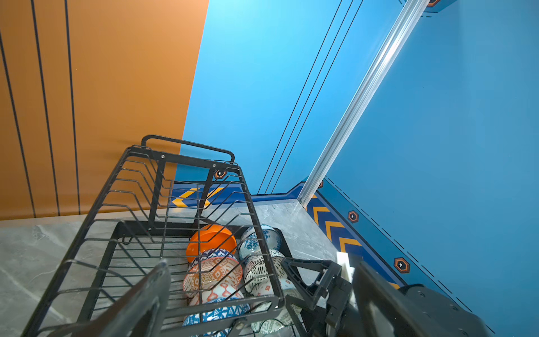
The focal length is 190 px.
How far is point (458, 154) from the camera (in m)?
0.51
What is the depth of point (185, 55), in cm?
39.9
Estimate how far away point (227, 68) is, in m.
0.45
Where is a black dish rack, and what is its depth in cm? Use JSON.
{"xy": [154, 236], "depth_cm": 46.4}
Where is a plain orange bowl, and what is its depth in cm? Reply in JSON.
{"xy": [212, 238], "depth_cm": 43.2}
